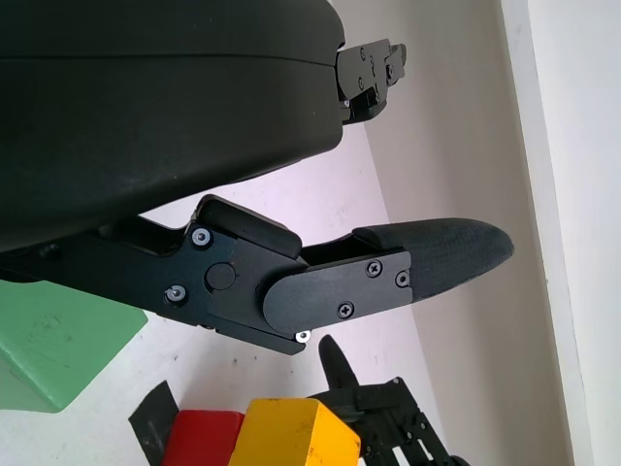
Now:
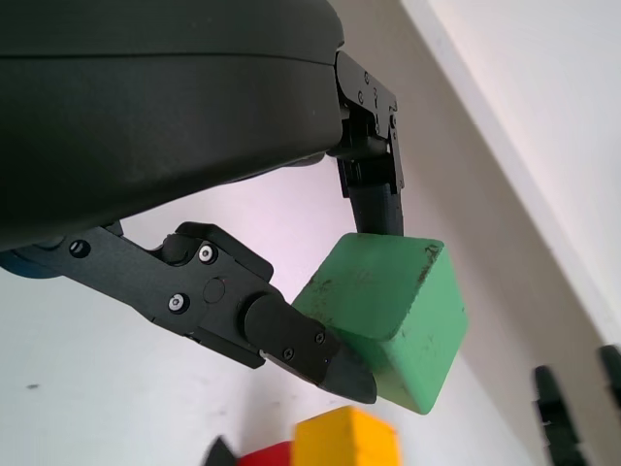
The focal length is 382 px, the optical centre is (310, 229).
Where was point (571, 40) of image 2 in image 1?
out of view
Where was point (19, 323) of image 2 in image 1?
out of view
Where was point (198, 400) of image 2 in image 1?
[152, 338]
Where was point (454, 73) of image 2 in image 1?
[521, 72]
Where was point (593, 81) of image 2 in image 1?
out of view
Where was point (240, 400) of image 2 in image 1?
[197, 348]
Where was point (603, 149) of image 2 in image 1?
out of view
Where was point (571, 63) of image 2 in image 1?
out of view
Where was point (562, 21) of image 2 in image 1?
out of view
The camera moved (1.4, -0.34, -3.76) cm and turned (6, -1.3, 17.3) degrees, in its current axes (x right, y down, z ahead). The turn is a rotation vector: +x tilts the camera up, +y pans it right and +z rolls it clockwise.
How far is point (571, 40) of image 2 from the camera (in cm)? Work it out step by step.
Same point in image 1: out of view, so can't triangulate
Depth by eye ≈ 54.8 cm
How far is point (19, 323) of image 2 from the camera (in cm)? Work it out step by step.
Same point in image 1: out of view, so can't triangulate
Depth by eye ≈ 19.7 cm
